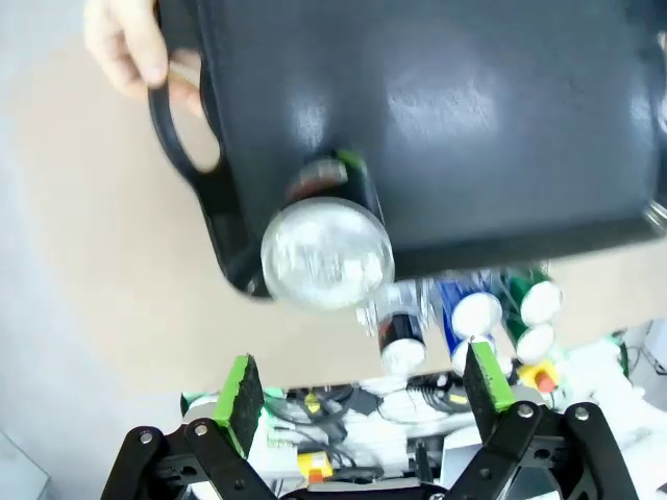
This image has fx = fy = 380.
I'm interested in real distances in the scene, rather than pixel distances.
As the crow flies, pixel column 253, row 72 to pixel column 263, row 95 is 1.8 centimeters.
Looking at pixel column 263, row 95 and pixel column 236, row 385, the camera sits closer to pixel column 236, row 385.
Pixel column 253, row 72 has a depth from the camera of 24.3 centimeters.
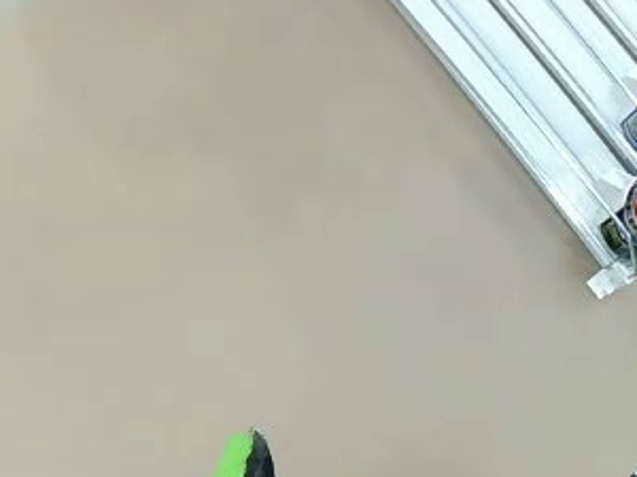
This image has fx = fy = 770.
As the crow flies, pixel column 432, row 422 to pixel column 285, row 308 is 13.5 centimeters.
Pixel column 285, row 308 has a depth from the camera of 56.1 centimeters.
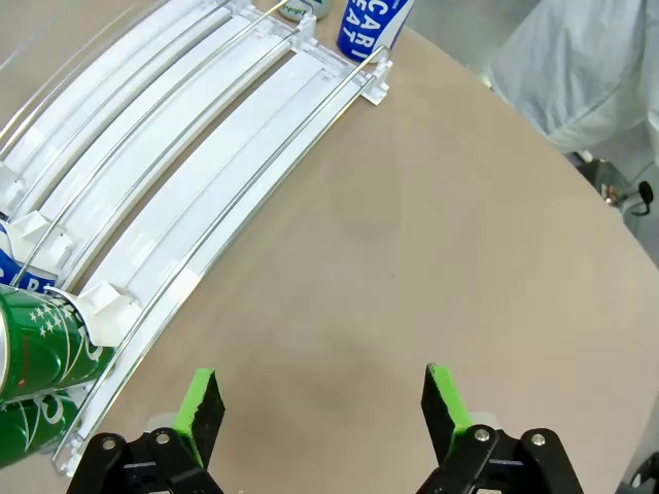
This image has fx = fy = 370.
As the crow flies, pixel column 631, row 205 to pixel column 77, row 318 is 132.0 centimeters.
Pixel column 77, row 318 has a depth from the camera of 15.8 centimeters.
